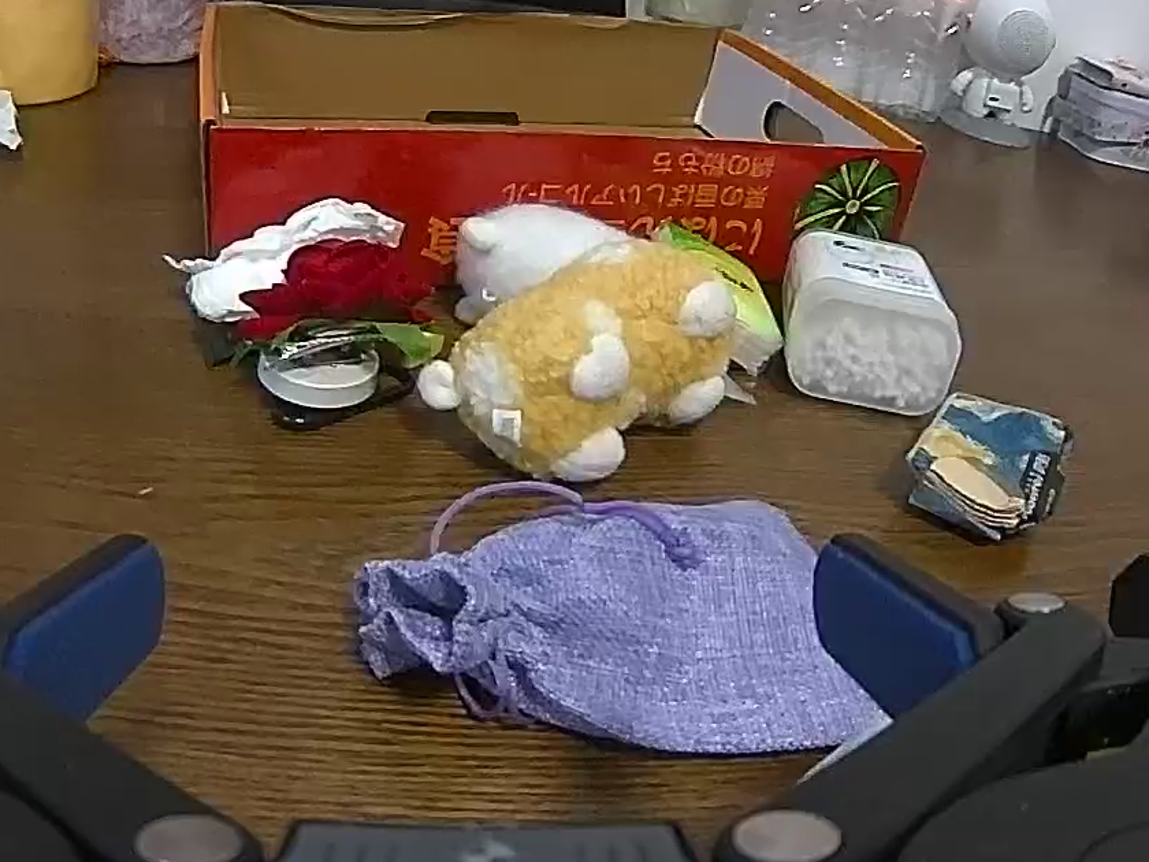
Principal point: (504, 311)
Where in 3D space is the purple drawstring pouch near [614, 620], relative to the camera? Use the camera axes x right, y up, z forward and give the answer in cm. (3.0, -8.1, 24.4)
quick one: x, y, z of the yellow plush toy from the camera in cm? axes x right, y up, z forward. (4.4, -1.4, 32.4)
